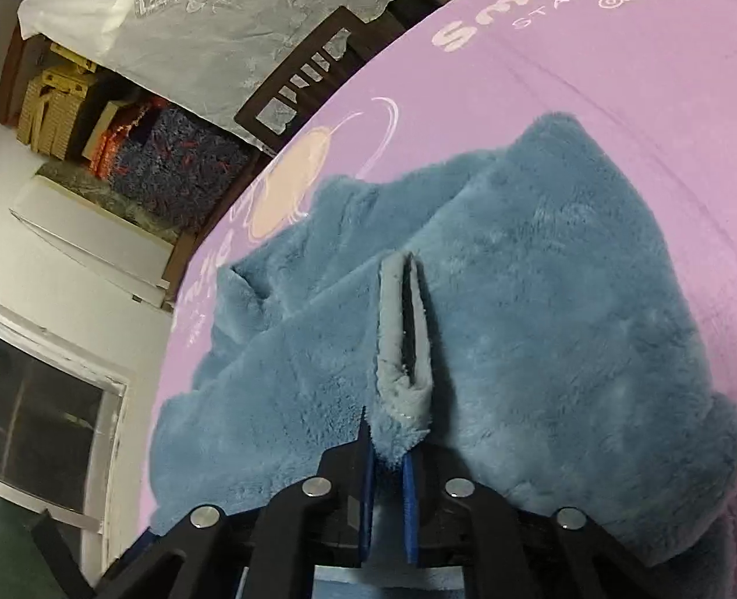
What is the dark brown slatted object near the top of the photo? It looks like the back of a wooden chair.
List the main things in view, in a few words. Fleece fabric, gripper, tabletop, chair, window
How much distance separates the camera from the spot at pixel [159, 287]? [cm] Answer in JSON. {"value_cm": 127.7}
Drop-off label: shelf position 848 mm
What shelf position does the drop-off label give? 848 mm
Looking at this photo, would you say the spot at pixel [209, 513] is nearer to the camera than the blue fleece garment near [537, 321]? Answer in JSON. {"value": true}
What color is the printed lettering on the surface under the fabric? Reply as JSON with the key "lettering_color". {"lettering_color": "white"}
